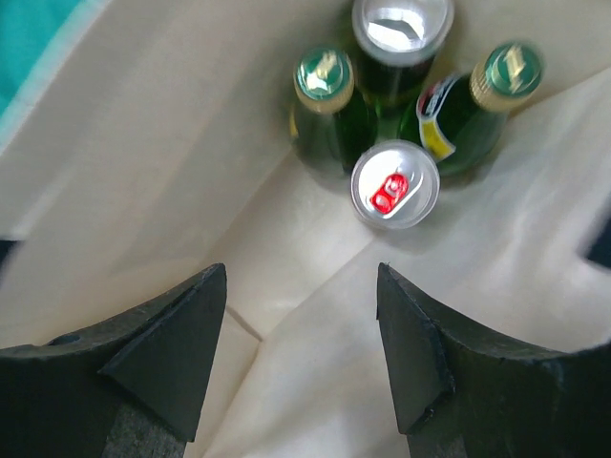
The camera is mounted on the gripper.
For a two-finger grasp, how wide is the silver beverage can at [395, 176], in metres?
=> The real-world width of the silver beverage can at [395, 176] is close to 0.052 metres.
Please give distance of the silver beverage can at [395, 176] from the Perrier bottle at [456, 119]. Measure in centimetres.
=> The distance of the silver beverage can at [395, 176] from the Perrier bottle at [456, 119] is about 4.7 centimetres.
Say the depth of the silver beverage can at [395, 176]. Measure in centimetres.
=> The distance from the camera to the silver beverage can at [395, 176] is 22.3 centimetres.
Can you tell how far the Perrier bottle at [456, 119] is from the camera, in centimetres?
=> The Perrier bottle at [456, 119] is at a depth of 21.5 centimetres.
